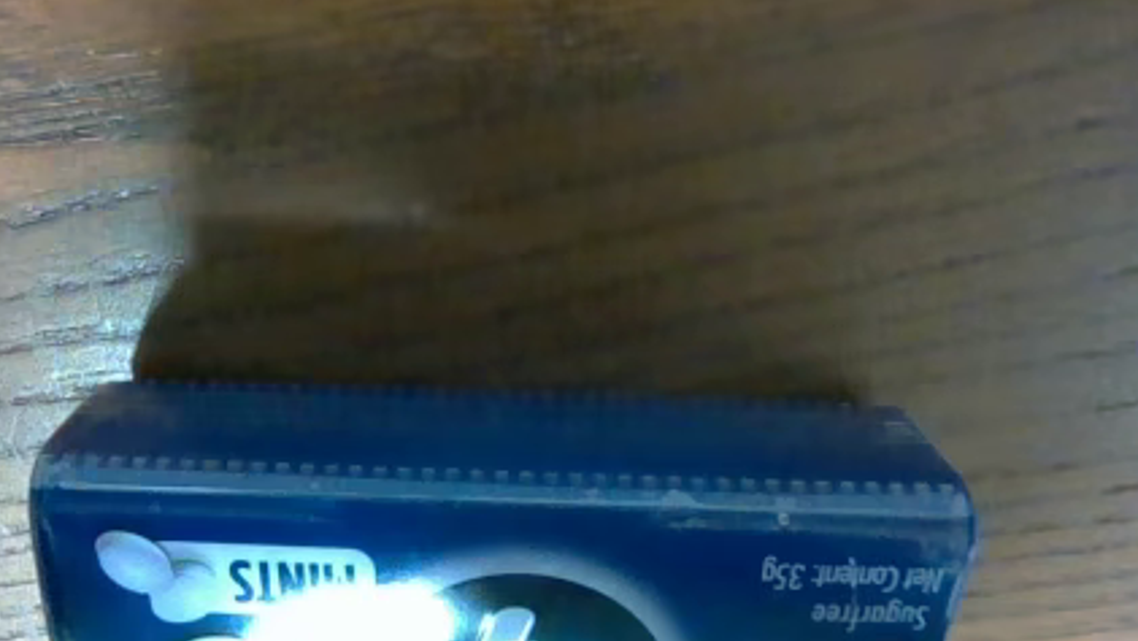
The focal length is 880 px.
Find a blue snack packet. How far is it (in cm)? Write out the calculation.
Location: (417, 599)
Opposite edges: (44, 587), (949, 617)
Apparent span = sqrt((949 - 44)^2 + (617 - 587)^2) = 905 px
Physical span: about 7.6 cm
Depth = focal length * physical span / apparent span = 880 * 7.6 / 905 = 7.4 cm
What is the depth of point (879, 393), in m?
0.087
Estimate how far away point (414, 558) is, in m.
0.072
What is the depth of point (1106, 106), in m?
0.075
